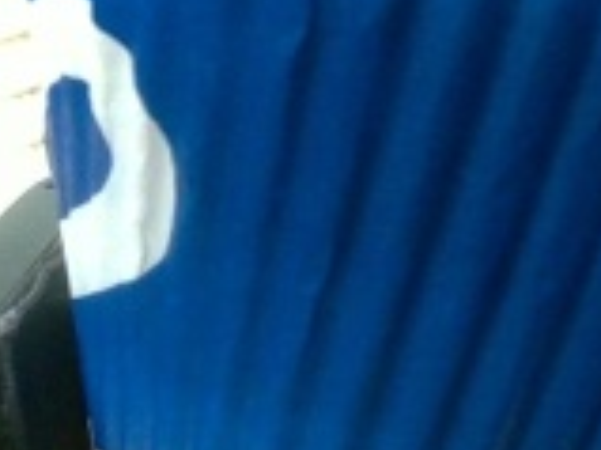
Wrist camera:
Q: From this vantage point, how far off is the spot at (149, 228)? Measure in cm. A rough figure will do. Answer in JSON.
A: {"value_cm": 6}
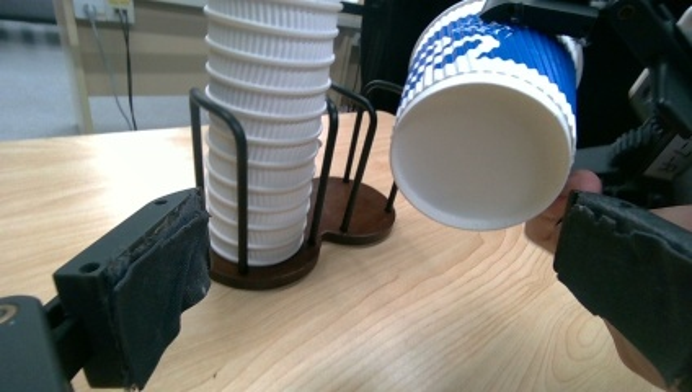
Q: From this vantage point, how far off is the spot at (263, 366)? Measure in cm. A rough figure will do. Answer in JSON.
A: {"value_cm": 21}
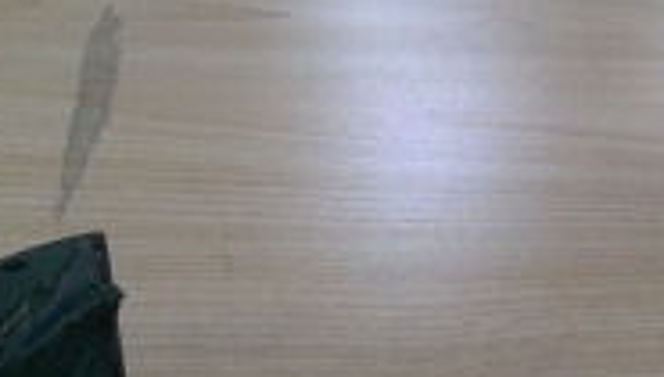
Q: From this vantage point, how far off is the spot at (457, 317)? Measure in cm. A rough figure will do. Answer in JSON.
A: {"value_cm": 16}
